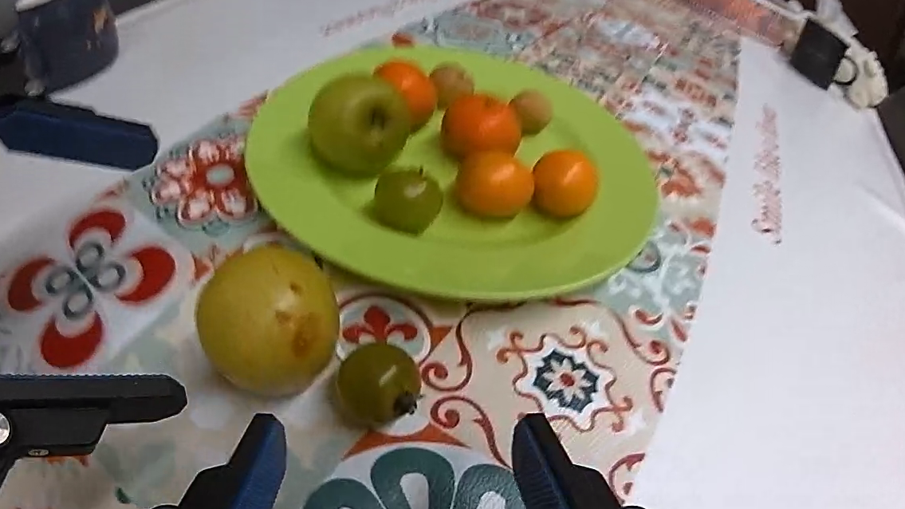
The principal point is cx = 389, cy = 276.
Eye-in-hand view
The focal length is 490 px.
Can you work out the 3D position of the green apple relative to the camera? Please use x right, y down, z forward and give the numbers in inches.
(-0.7, -3.0, 8.3)
